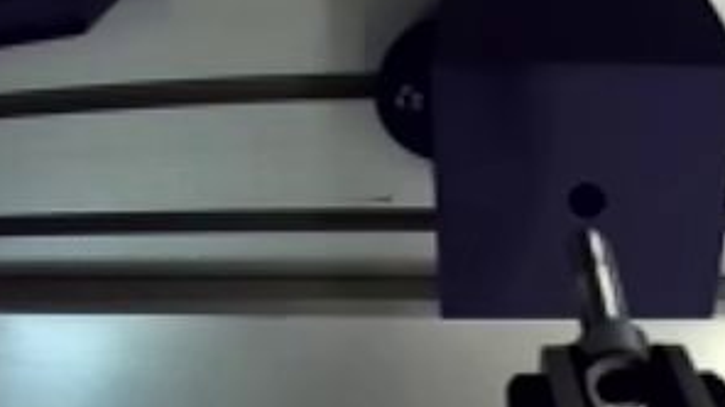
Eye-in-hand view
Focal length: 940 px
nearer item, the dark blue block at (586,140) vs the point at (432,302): The dark blue block at (586,140).
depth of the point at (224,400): 360 millimeters.
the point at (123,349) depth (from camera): 352 millimeters.
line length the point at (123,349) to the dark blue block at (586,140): 209 millimeters.
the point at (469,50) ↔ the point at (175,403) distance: 210 millimeters.
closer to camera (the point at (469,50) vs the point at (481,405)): The point at (469,50).
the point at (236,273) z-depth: 341 millimeters.
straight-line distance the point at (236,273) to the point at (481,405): 104 millimeters.
